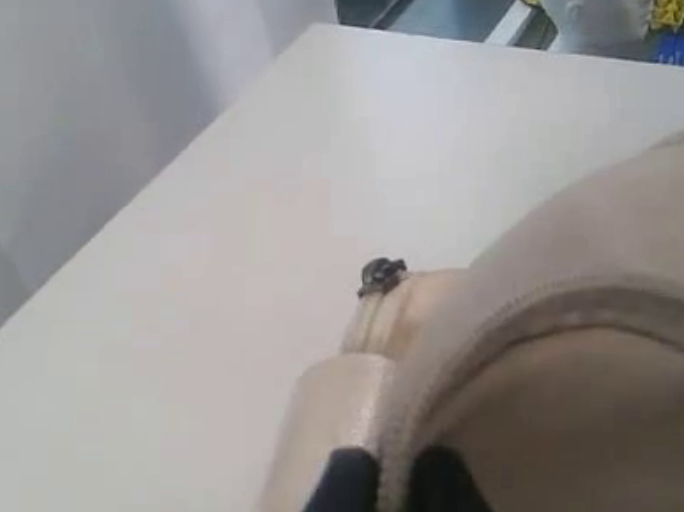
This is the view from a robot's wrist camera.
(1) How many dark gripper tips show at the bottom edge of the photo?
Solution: There are two dark gripper tips.
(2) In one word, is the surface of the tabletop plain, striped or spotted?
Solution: Plain
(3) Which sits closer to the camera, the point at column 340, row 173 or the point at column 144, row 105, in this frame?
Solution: The point at column 340, row 173.
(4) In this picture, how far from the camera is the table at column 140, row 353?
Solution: About 48.6 cm.
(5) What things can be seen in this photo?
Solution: White tabletop, beige fabric item, dark gripper tips
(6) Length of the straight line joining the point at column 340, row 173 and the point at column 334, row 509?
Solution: About 49.3 cm.
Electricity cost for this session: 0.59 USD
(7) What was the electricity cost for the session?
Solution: The electricity cost was 0.59 USD.
